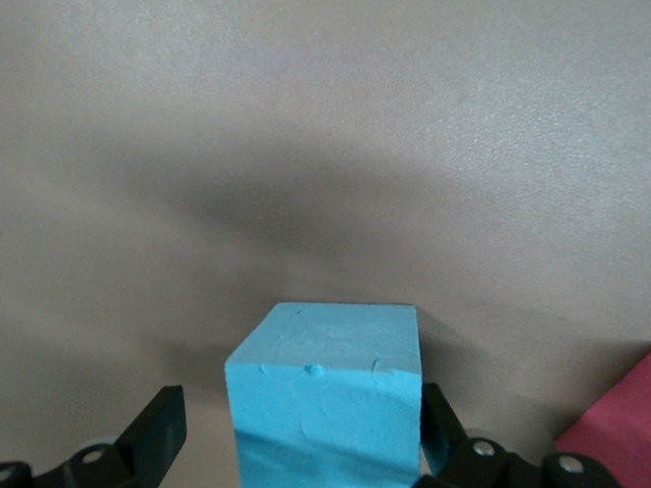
Input: How far back from the lens is the red block at <623, 434> in m? Format: JSON
Output: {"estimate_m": 0.135}
Input: I'd like the distance from the camera to the blue block at <325, 392>. In m, please. Format: JSON
Output: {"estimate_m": 0.115}
Input: What's the as-the-crow-flies distance from the surface at <213, 68> to the surface at <465, 461> in m? Format: JSON
Output: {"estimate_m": 0.165}
Input: Estimate the distance that separates the red block at <623, 434> and the blue block at <325, 392>. In m, please. Format: JSON
Output: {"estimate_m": 0.108}
Input: What distance is the surface at <500, 53> from the camera at in m? Format: JSON
Output: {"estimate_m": 0.143}
Input: Can you tell how far the surface at <213, 68> is from the camera in m? Format: JSON
Output: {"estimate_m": 0.165}
